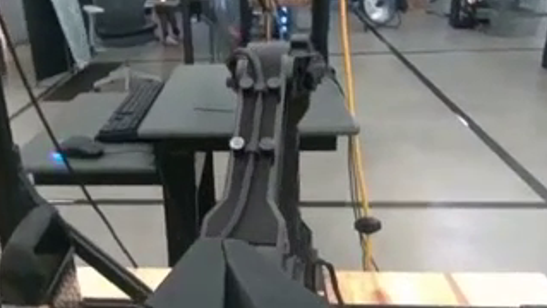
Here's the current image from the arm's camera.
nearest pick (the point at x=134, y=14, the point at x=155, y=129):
The point at x=155, y=129
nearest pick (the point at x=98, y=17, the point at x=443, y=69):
The point at x=98, y=17
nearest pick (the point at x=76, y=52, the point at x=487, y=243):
The point at x=487, y=243
